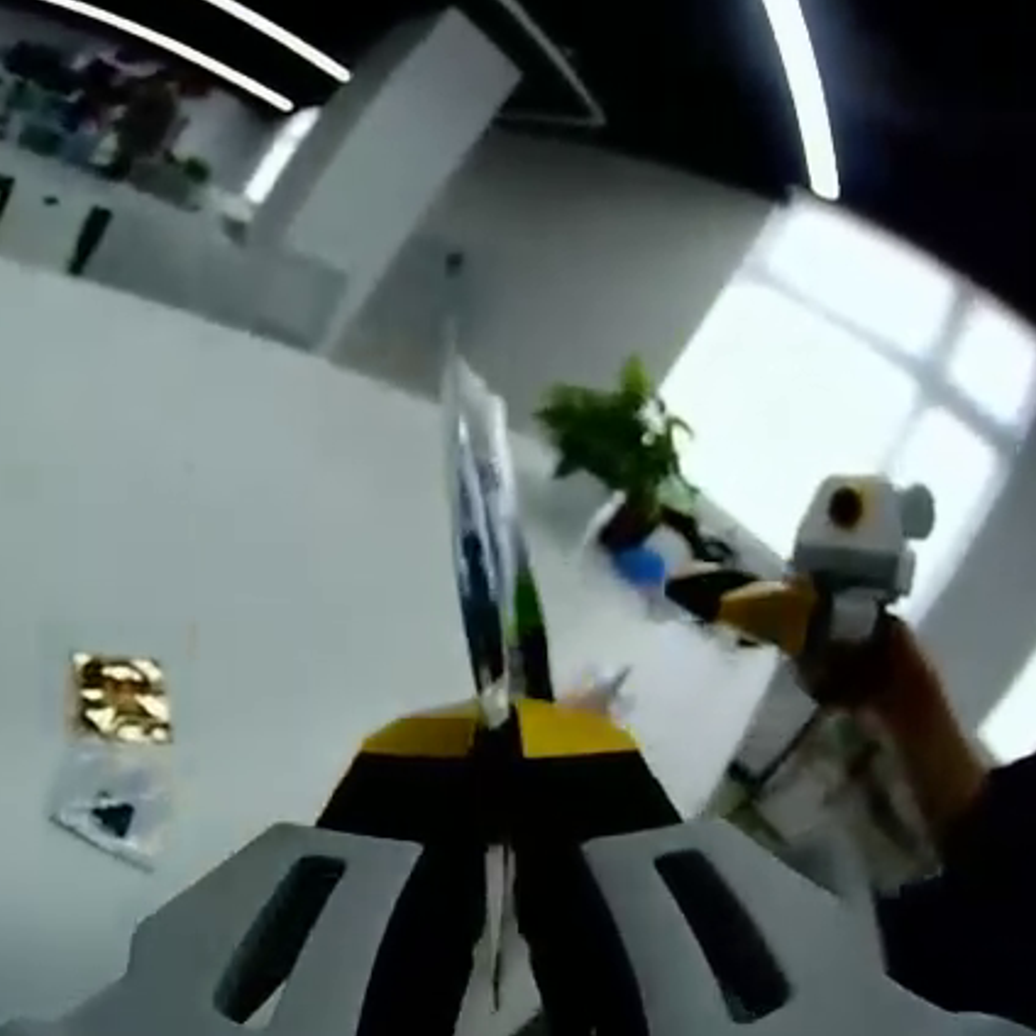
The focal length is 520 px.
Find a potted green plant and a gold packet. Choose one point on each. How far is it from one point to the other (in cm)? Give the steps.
Potted green plant: pixel (616, 433), depth ≈ 110.4 cm
Gold packet: pixel (118, 690), depth ≈ 23.6 cm
Gap across the image ≈ 56.1 cm
Depth gap = 110.4 - 23.6 = 86.8 cm
Distance = sqrt(gap across the image^2 + depth gap^2) = sqrt(56.1^2 + 86.8^2) = 103.4 cm
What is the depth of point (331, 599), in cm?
44.7
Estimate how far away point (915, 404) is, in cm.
180.0
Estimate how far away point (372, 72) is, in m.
2.130
